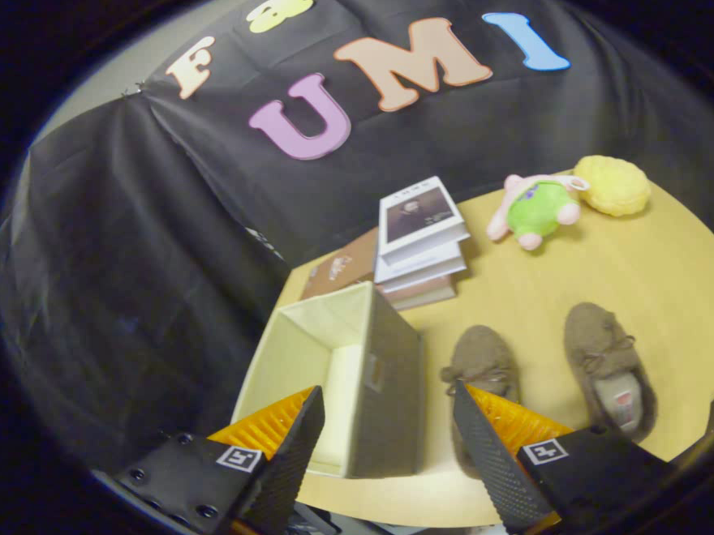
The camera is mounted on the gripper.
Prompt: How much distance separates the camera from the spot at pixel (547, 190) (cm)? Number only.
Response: 36.2

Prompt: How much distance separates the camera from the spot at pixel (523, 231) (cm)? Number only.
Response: 39.8

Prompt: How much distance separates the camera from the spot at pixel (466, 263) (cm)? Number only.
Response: 50.0

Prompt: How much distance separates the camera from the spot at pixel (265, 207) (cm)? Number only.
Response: 98.9

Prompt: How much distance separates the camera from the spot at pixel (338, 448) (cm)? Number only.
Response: 31.1

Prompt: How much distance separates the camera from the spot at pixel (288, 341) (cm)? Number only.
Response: 41.0

